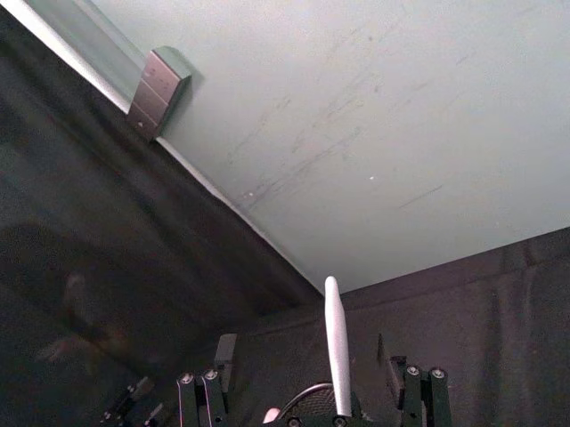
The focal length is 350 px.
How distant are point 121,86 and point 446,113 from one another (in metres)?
0.767

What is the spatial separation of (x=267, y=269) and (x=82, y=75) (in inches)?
27.79

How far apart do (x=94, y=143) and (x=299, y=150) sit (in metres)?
0.515

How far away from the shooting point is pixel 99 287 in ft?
2.739

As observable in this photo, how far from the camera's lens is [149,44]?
2.545ft

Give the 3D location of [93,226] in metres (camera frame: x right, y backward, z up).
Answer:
(-0.466, -0.848, -0.030)

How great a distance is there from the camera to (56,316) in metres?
0.784

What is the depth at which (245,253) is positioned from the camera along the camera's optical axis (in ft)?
3.318

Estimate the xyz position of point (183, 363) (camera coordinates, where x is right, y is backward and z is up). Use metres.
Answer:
(-0.237, -0.821, -0.352)

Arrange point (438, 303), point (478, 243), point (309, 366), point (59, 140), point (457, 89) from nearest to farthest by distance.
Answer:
1. point (438, 303)
2. point (309, 366)
3. point (457, 89)
4. point (478, 243)
5. point (59, 140)

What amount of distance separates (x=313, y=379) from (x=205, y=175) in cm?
68.2

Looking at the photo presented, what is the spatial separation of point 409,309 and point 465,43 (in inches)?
15.65

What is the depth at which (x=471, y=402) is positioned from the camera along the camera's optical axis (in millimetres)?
281

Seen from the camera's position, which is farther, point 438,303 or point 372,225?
point 372,225

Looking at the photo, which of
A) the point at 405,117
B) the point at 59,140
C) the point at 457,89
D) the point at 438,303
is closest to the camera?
the point at 438,303

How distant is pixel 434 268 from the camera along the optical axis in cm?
41.7

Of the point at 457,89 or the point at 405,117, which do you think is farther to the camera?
the point at 405,117

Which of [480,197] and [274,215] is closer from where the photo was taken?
[480,197]

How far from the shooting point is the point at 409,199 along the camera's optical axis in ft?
2.450

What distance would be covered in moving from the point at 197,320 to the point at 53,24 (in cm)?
79.8

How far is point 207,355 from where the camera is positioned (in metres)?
0.747

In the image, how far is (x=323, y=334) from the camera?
19.54 inches

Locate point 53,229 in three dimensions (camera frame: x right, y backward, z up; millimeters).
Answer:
(-536, -808, -37)
